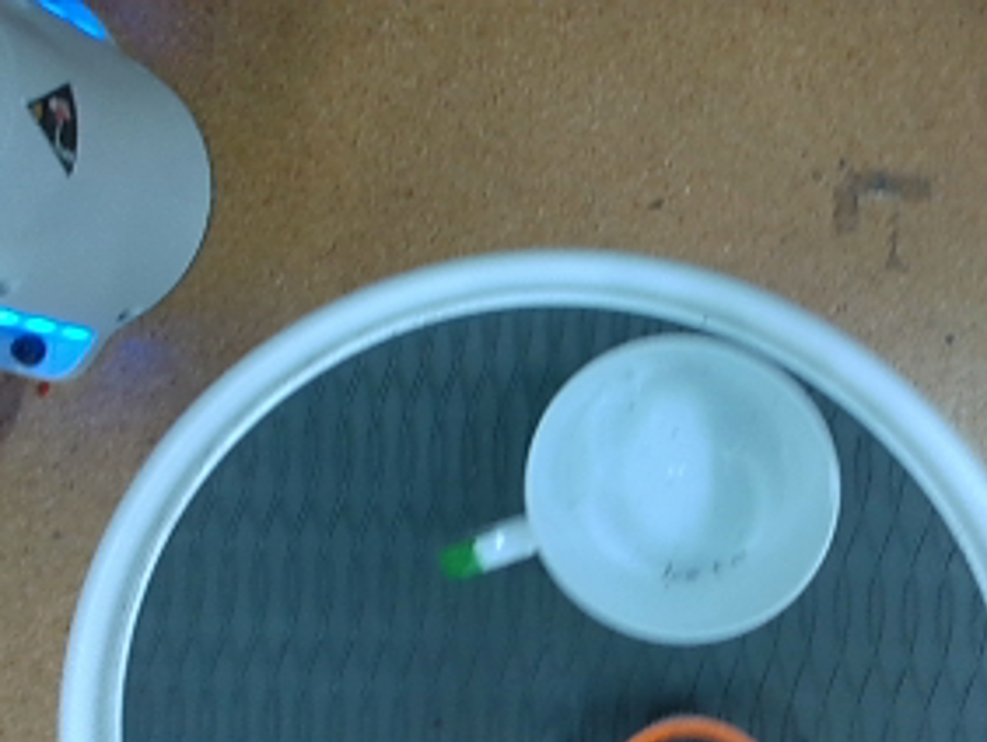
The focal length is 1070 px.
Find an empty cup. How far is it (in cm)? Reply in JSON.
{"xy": [684, 491], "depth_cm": 31.7}
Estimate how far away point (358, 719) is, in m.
0.335
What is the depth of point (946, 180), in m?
0.503
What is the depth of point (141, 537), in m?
0.331
